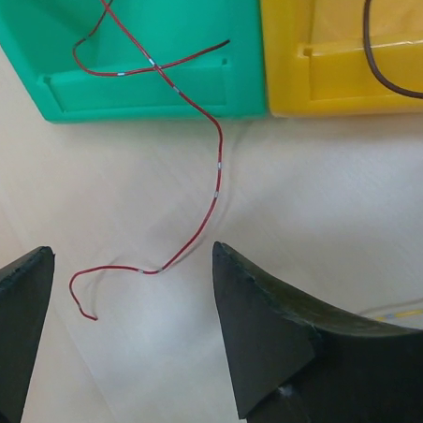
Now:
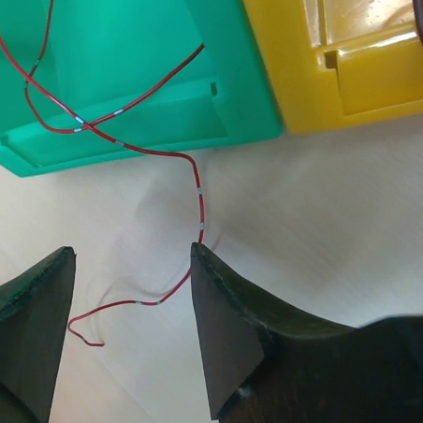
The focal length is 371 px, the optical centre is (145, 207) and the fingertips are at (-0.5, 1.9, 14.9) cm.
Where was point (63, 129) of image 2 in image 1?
[107, 73]
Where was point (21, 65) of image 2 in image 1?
[74, 34]
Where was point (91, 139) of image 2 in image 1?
[120, 93]
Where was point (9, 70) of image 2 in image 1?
[65, 33]
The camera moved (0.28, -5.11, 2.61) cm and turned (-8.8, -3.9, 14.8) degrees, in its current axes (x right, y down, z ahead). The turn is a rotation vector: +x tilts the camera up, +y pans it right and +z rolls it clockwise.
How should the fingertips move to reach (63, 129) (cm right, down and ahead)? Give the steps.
In image 1: (107, 73)
Lens distortion: small
With the camera's turn undone = (107, 73) rotated by (8.8, 3.9, -14.8) degrees = (88, 18)
Shift in y = 18 − 129 = -111 px
Pixels from centre = 18 − 207 = -189 px
Depth = (focal length × move down − pixels from centre × move ahead) / shift = (371 × (-5.11) − (-189) × 2.61) / (-111) = (-1895.81 − (-493.29)) / (-111) = -1402.52 / (-111) = 12.6 cm
Right of the camera = (x − centre x) × depth / focal length = (63 − 145) × 12.6 / 371 = -2.8 cm
Down from the camera = (y − centre y) × depth / focal length = (129 − 207) × 12.6 / 371 = -2.6 cm
Offset = (right, down, depth) − fingertips = (-2.8, -2.6, 12.6) − (-0.5, 1.9, 14.9) = (-2.3, -4.5, -2.3) cm
Between the fingers? no
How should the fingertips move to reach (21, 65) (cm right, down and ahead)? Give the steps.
In image 1: (74, 34)
Lens distortion: small
With the camera's turn undone = (74, 34) rotated by (8.8, 3.9, -14.8) degrees = (43, -14)
Shift in y = -14 − 65 = -79 px
Pixels from centre = -14 − 207 = -221 px
Depth = (focal length × move down − pixels from centre × move ahead) / shift = (371 × (-5.11) − (-221) × 2.61) / (-79) = (-1895.81 − (-576.81)) / (-79) = -1319 / (-79) = 16.7 cm
Right of the camera = (x − centre x) × depth / focal length = (21 − 145) × 16.7 / 371 = -5.6 cm
Down from the camera = (y − centre y) × depth / focal length = (65 − 207) × 16.7 / 371 = -6.4 cm
Offset = (right, down, depth) − fingertips = (-5.6, -6.4, 16.7) − (-0.5, 1.9, 14.9) = (-5.1, -8.3, 1.8) cm
Between the fingers? no
